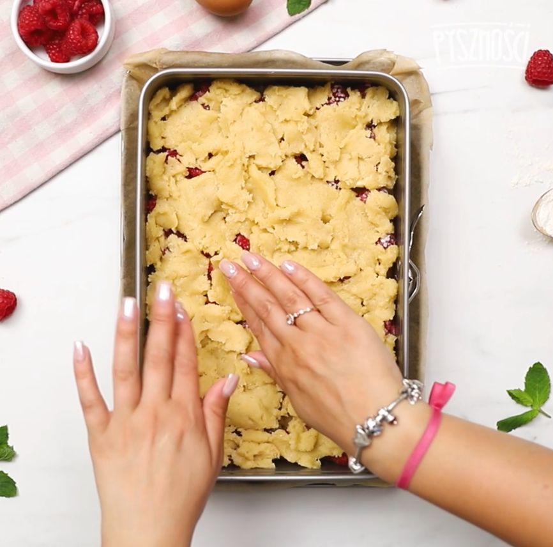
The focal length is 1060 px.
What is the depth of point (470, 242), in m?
0.841
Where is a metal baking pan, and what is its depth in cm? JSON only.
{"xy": [400, 225], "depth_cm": 78.7}
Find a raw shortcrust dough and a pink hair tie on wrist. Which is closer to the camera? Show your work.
Raw shortcrust dough: pixel (274, 227), depth ~ 78.1 cm
Pink hair tie on wrist: pixel (430, 431), depth ~ 65.5 cm
Comparison: 65.5 < 78.1
Closer: pink hair tie on wrist
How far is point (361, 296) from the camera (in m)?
0.781
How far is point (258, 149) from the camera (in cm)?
78.4
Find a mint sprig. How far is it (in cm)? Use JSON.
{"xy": [529, 398], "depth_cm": 83.7}
